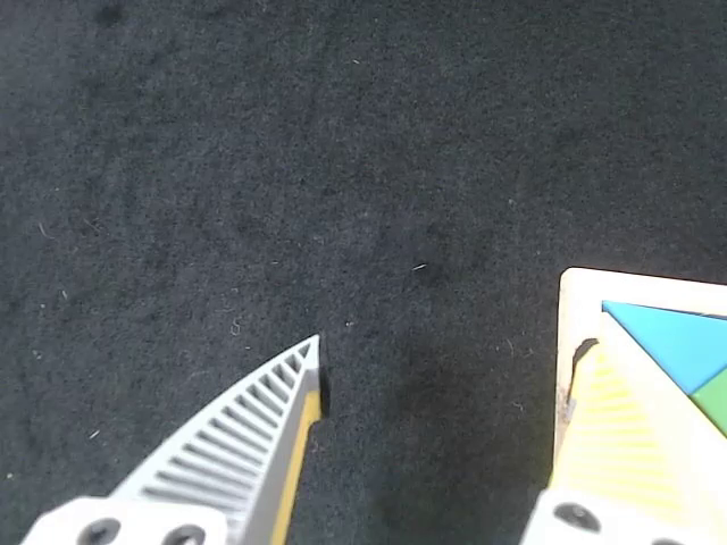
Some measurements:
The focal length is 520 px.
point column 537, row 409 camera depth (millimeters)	153
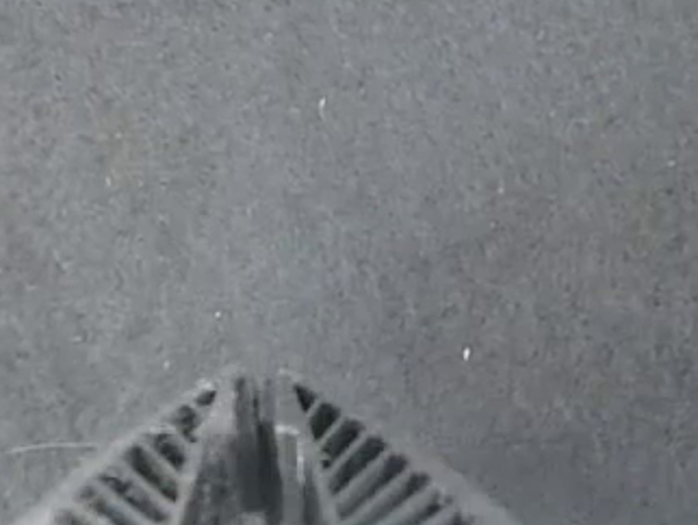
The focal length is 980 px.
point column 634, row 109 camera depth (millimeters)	159
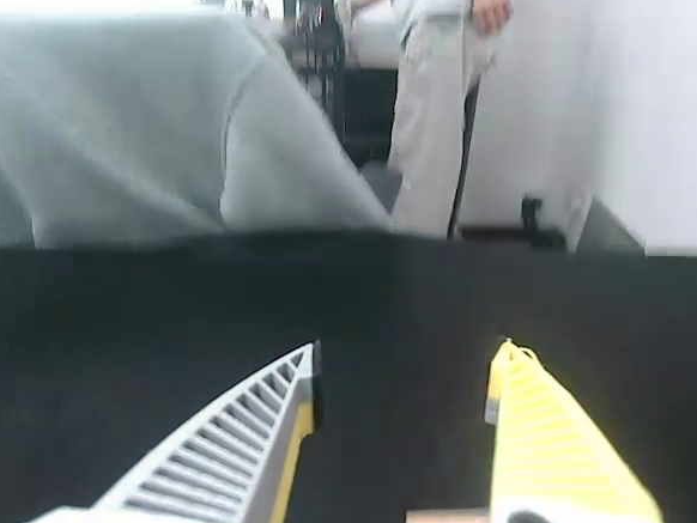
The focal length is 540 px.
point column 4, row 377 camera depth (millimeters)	407
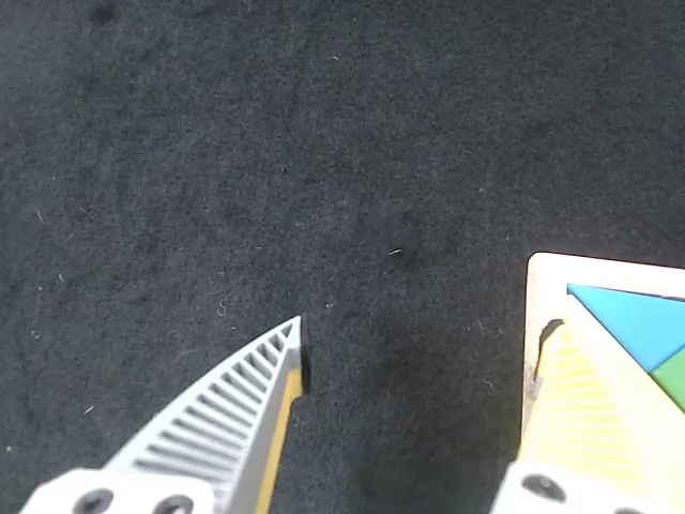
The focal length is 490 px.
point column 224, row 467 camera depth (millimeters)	82
